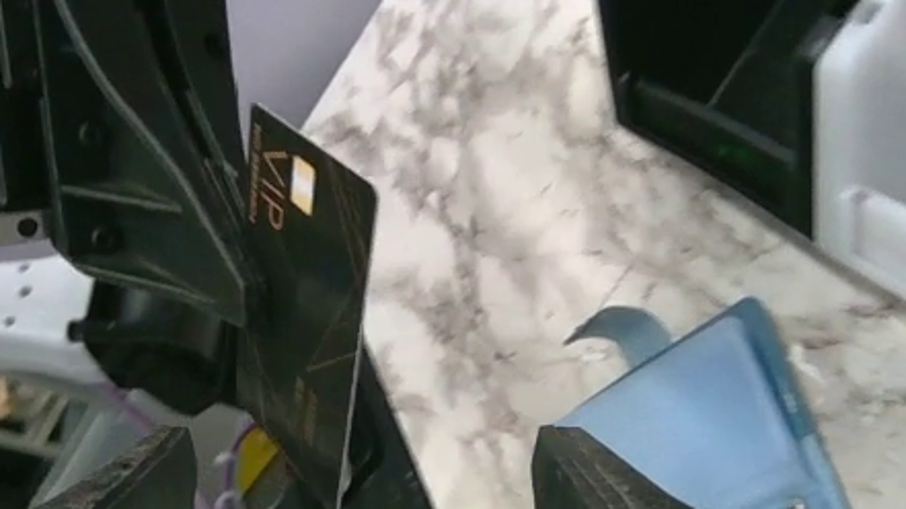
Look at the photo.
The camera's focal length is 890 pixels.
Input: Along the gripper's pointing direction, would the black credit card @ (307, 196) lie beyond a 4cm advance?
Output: Yes
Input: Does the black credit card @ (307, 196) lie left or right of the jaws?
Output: It's left for the black credit card @ (307, 196).
